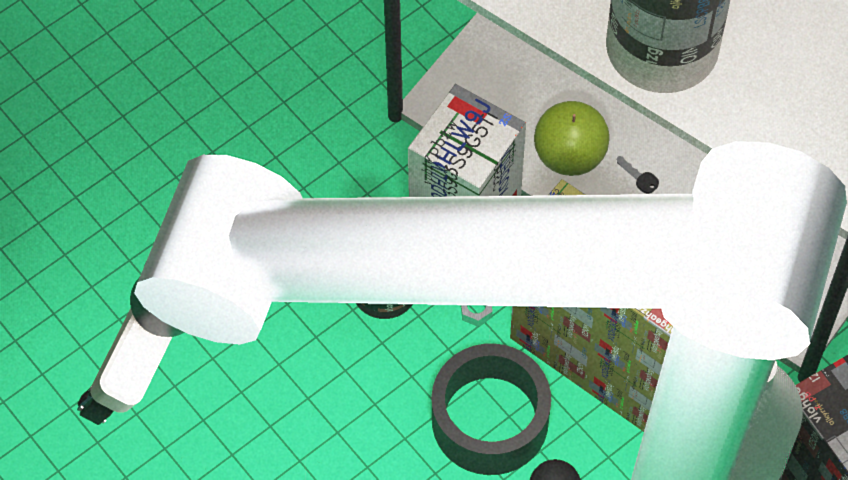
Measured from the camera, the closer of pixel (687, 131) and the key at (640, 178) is pixel (687, 131).
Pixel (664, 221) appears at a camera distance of 3.9 ft.
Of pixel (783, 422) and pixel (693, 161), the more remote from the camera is pixel (693, 161).
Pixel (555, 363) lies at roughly 6.3 ft from the camera.
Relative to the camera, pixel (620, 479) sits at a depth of 6.2 ft.
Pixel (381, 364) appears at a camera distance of 6.4 ft.
